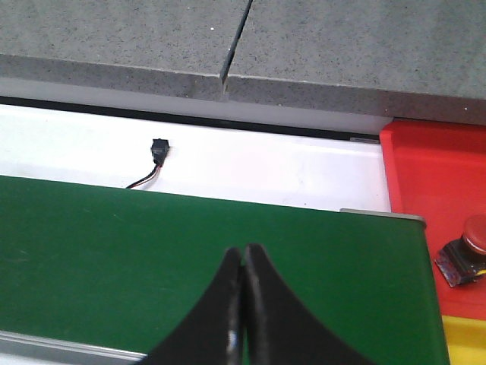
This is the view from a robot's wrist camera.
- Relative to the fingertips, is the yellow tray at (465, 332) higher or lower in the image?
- The yellow tray at (465, 332) is lower in the image.
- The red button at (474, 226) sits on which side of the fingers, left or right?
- Right, I think.
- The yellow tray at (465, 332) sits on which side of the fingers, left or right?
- Right, I think.
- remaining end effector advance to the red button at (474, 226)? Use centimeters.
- Close to 20.6 cm.
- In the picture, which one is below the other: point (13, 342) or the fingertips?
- In the picture, point (13, 342) is below the fingertips.
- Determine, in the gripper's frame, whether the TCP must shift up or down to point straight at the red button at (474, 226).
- In the gripper's frame, the vertical direction toward the red button at (474, 226) is down.
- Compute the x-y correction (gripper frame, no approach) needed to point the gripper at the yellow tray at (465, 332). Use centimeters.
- The gripper should go 19.4 cm to the right and 17.7 cm down.
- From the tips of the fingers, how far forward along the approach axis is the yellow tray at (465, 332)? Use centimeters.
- Around 16.6 cm to go.
